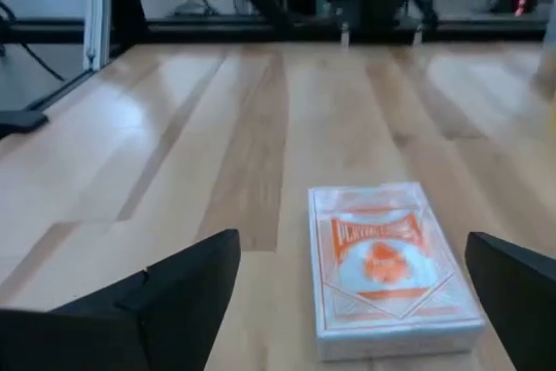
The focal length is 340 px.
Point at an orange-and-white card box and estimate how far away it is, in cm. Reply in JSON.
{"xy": [395, 305], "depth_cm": 13.6}
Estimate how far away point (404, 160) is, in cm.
25.2
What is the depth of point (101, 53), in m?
0.409
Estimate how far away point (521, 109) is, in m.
0.323
